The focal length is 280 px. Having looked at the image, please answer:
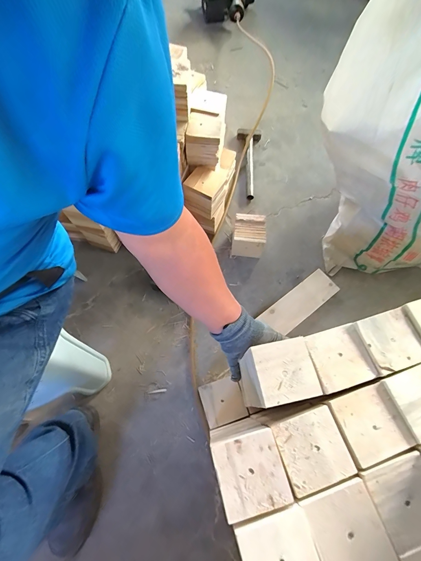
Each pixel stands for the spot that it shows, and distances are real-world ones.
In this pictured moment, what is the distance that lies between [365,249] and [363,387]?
524 millimetres

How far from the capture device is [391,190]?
692 millimetres

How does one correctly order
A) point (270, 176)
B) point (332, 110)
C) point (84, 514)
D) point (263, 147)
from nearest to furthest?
point (84, 514) → point (332, 110) → point (270, 176) → point (263, 147)

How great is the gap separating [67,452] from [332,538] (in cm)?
45.6

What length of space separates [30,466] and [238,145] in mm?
1181

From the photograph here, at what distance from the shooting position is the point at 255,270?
2.856ft

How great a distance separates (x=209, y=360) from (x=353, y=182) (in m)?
0.633

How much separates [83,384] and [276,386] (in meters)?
0.454

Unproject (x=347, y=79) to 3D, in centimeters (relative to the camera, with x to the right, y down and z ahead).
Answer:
(29.3, -42.9, 59.3)

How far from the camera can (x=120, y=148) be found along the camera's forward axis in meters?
0.179

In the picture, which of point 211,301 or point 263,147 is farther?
point 263,147

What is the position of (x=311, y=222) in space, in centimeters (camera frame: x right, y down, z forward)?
(35.1, -20.2, 97.1)

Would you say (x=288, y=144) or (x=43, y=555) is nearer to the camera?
(x=43, y=555)

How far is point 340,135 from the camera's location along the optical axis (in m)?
0.756

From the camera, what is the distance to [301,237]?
0.938 metres

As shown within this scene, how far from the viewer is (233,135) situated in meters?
1.174

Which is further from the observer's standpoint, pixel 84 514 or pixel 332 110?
pixel 332 110

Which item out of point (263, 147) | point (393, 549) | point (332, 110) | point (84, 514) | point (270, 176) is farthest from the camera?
point (263, 147)

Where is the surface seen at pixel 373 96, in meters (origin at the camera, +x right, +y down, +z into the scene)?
(0.354, -0.401, 0.605)

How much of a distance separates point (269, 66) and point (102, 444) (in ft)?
4.851

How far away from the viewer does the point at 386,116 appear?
65.1 centimetres

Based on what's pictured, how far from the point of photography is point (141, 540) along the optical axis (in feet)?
1.912

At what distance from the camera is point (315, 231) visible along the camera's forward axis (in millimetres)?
947
